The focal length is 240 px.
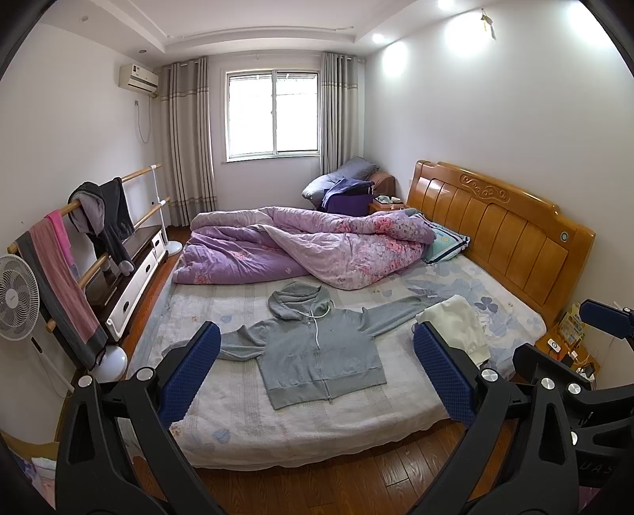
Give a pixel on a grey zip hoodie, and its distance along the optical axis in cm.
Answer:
(317, 353), 90.7 cm

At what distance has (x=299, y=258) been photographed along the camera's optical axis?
1392 mm

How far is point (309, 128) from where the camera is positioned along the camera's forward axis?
3317mm

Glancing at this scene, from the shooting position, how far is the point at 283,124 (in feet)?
10.492

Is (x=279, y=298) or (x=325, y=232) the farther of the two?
(x=325, y=232)

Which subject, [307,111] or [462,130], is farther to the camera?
[307,111]

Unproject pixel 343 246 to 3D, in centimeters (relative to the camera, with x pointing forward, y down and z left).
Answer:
(143.7, -5.4, -15.3)

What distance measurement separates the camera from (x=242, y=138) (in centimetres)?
315.9

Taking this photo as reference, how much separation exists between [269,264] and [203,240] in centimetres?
55.7

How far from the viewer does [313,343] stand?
958 millimetres

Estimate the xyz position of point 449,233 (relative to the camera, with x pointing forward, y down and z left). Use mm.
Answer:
(1655, -169, -1008)

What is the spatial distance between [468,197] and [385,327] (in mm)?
1229

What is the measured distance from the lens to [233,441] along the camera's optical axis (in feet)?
1.805

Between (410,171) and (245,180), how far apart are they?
7.460 feet

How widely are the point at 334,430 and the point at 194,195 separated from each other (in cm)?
344.0

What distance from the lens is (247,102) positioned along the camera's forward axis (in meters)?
2.923

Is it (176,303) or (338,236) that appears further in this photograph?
(338,236)

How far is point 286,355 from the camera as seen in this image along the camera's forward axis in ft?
2.928
